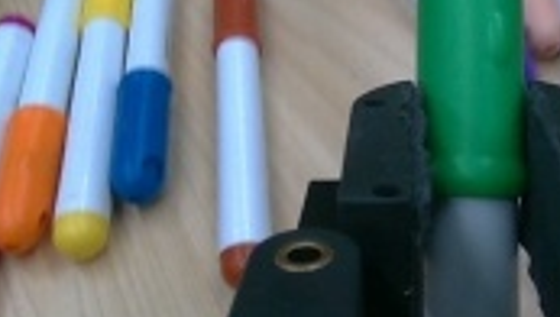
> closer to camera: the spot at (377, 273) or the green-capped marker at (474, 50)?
The spot at (377, 273)
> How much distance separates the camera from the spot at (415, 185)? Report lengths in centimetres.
About 7.8cm
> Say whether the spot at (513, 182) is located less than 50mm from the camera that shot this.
No
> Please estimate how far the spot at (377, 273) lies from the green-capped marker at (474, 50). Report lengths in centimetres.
About 4.7cm
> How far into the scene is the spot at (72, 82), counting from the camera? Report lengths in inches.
About 10.1in
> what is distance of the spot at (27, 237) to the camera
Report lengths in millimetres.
About 218mm
